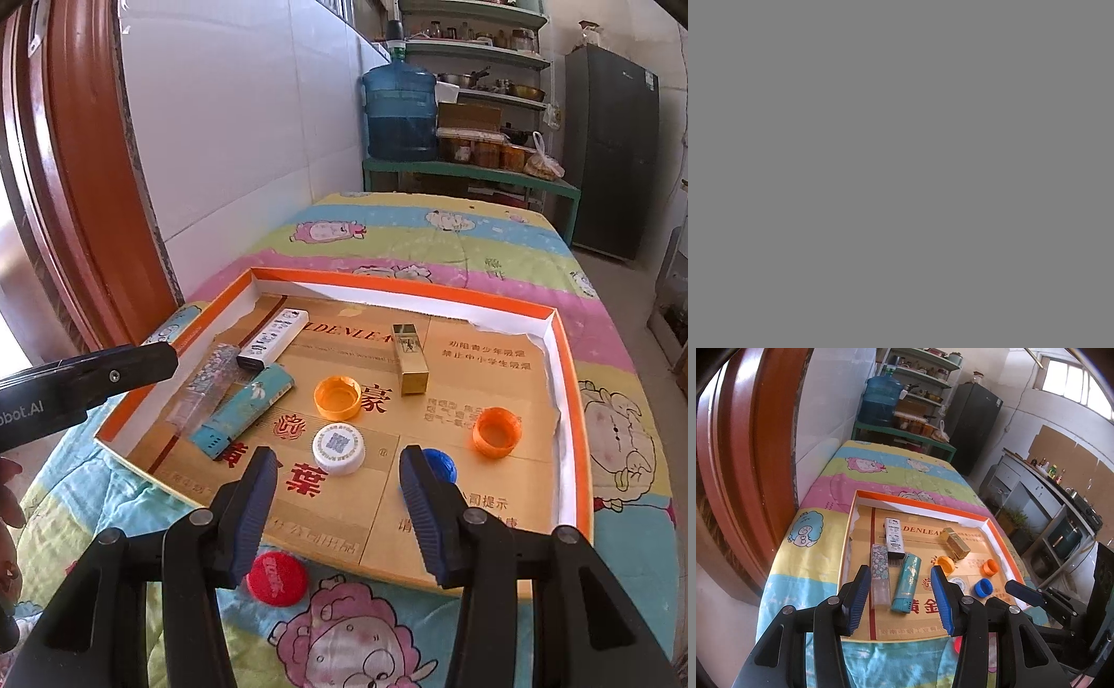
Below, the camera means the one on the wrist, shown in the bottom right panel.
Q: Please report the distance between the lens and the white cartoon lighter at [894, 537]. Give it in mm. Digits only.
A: 232
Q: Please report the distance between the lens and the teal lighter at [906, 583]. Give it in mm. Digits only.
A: 185
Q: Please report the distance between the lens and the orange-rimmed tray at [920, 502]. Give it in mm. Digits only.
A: 298
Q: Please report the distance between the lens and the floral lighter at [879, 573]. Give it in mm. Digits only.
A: 177
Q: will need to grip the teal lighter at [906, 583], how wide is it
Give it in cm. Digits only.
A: 2.3
